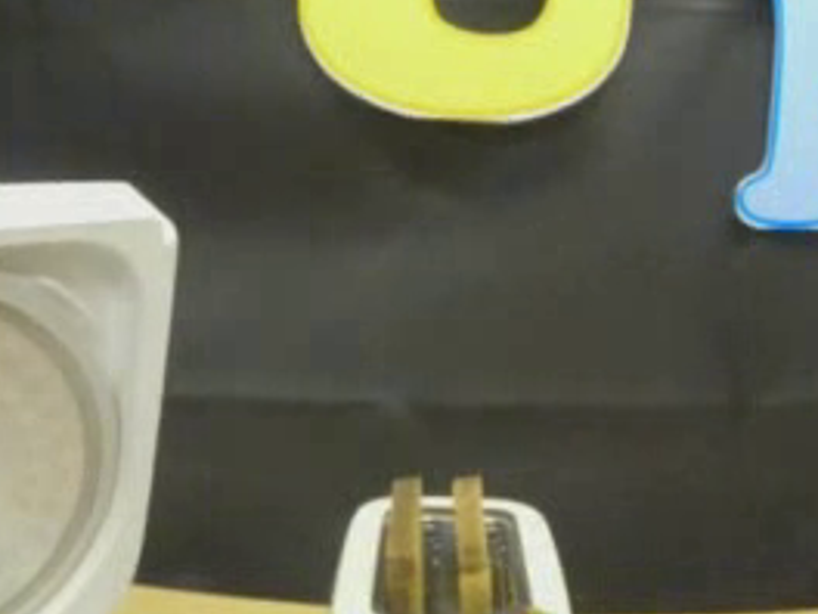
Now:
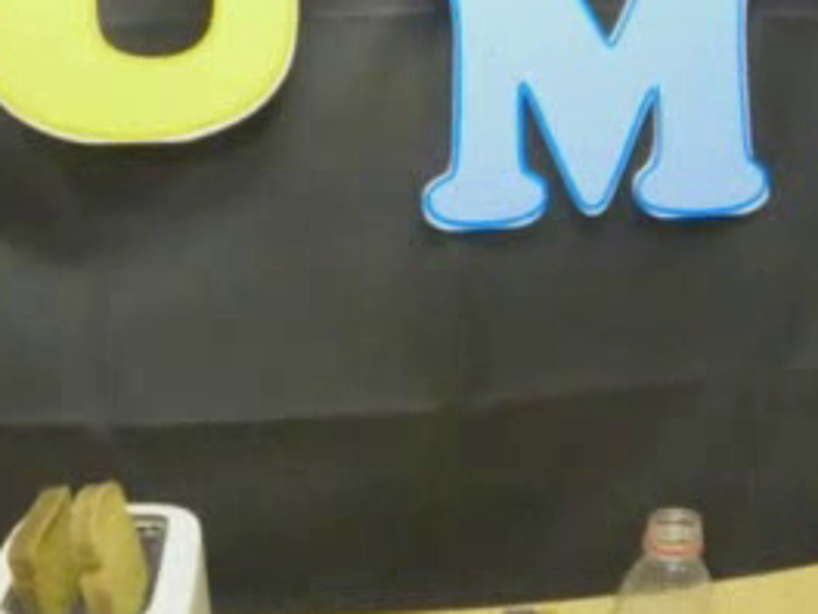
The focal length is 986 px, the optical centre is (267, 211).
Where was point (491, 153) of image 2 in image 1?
[803, 155]
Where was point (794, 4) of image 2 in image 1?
out of view
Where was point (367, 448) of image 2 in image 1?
[661, 446]
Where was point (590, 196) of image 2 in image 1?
out of view
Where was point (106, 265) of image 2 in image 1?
[425, 245]
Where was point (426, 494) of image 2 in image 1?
[710, 495]
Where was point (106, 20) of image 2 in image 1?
out of view
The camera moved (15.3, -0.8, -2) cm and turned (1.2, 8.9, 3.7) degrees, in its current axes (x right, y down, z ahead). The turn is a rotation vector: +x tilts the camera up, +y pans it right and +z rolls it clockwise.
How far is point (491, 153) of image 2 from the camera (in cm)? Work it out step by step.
In image 1: (803, 155)
Lens distortion: too large to triangulate
Estimated depth ~ 89.0 cm
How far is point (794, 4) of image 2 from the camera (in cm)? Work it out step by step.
In image 1: out of view, so can't triangulate
Estimated depth ~ 87.0 cm
